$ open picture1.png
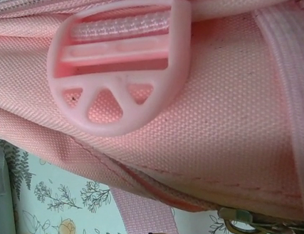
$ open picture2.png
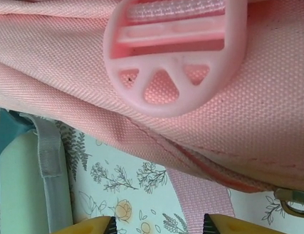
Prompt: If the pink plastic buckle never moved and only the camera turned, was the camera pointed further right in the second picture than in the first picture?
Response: no

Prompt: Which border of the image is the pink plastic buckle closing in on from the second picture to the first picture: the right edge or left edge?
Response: left edge

